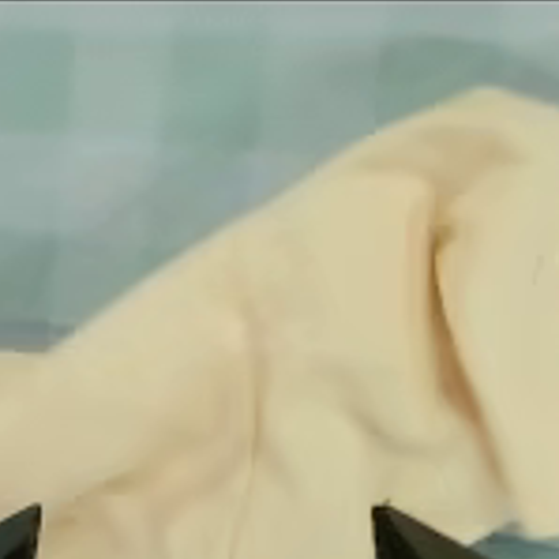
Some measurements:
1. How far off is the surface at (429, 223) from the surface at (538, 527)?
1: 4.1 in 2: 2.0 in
1: 4.1 in
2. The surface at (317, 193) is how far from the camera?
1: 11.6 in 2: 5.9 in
1: 11.6 in
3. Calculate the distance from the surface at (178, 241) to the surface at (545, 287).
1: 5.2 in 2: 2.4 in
1: 5.2 in
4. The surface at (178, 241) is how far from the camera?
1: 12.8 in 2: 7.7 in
1: 12.8 in
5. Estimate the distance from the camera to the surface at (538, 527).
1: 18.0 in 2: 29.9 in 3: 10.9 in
3: 10.9 in
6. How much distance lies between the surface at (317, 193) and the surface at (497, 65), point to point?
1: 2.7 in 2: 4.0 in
1: 2.7 in
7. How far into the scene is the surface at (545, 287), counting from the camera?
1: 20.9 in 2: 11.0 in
2: 11.0 in
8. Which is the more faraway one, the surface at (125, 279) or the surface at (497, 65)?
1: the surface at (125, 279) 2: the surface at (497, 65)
1: the surface at (125, 279)
